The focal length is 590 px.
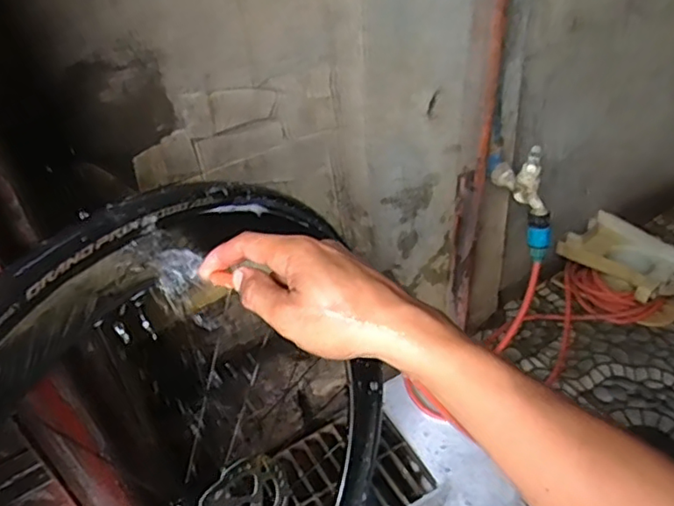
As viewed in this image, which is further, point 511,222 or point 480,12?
point 511,222

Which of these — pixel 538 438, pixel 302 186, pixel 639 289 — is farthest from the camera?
pixel 639 289

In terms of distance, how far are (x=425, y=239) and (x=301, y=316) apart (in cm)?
64.5

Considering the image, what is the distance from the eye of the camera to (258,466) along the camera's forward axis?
0.602 meters

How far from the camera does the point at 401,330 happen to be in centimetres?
36.3

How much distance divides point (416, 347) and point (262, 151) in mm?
532

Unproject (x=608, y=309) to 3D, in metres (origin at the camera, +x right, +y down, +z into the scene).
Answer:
(0.564, 0.116, 1.225)

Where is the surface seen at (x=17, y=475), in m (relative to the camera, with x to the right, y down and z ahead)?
(-0.295, 0.205, 0.554)

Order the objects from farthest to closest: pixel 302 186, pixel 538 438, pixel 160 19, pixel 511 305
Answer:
pixel 511 305, pixel 302 186, pixel 160 19, pixel 538 438

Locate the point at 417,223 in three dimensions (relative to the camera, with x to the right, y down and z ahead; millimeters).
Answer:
(130, -48, 955)

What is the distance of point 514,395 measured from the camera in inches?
13.91

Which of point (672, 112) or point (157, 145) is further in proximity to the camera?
point (672, 112)

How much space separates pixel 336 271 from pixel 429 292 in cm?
70.5

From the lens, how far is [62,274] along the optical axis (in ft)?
1.359

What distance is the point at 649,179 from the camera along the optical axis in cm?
148.0

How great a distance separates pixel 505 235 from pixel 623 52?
0.408 metres

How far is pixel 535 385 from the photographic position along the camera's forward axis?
14.42 inches

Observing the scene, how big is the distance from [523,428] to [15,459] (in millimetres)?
461

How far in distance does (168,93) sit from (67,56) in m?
0.120

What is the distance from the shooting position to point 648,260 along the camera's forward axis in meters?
1.265

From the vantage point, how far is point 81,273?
42.6 centimetres

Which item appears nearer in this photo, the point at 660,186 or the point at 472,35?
the point at 472,35

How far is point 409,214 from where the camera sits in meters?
0.933
